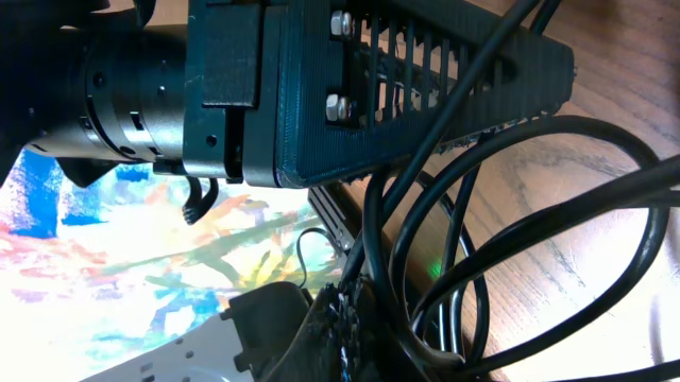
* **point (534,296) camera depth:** 22.0 cm.
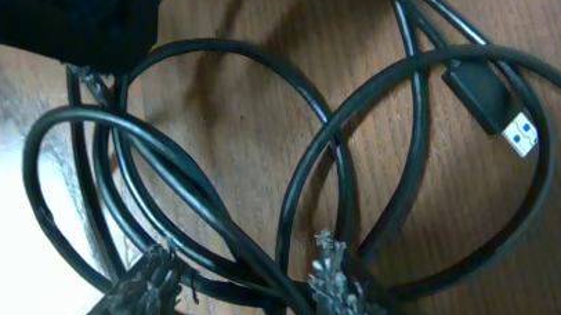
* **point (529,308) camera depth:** 16.6 cm.
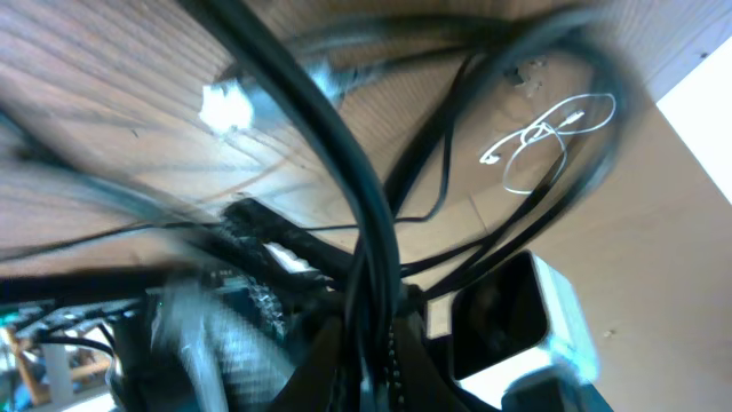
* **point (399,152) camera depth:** 38.7 cm.
